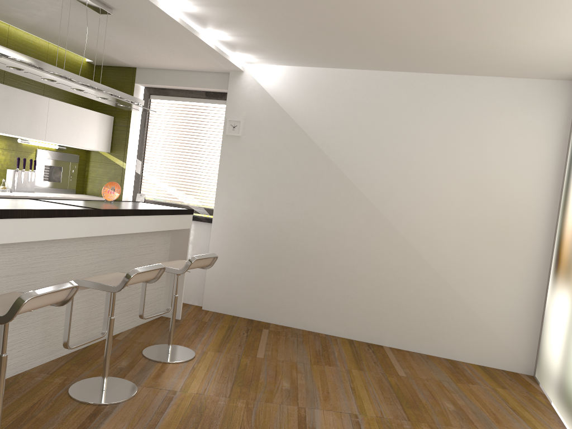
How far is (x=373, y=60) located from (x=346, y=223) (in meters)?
1.61

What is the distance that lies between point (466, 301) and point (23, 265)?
3824mm

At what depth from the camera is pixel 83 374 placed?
3424 mm

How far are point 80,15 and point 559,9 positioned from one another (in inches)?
141

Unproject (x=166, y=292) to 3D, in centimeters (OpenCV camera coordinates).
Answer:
(-122, 80, 508)

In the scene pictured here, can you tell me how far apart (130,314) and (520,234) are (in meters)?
3.70

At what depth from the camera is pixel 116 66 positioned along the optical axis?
19.5 feet

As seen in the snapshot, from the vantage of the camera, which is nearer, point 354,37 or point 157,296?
point 354,37

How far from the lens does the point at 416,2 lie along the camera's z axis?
323 cm

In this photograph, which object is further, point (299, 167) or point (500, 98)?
point (299, 167)

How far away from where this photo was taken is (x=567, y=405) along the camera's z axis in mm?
3512

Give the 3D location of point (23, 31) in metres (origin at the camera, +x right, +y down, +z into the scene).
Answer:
(-2.62, -1.83, 4.94)

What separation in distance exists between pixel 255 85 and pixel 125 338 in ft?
9.52

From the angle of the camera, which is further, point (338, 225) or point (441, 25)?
point (338, 225)

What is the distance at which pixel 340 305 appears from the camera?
16.8 ft

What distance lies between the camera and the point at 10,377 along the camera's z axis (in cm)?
323

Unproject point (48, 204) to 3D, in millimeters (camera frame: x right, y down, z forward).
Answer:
(-1668, -69, 3477)

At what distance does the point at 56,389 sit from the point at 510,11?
12.4ft

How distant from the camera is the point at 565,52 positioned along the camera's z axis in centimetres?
382

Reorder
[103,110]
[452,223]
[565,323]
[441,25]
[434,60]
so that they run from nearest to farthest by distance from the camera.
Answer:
[441,25]
[565,323]
[434,60]
[452,223]
[103,110]

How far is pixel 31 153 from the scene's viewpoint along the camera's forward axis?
5.23 metres

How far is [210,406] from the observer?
317 centimetres

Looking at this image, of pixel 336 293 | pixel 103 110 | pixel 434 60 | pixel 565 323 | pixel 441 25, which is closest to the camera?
pixel 441 25
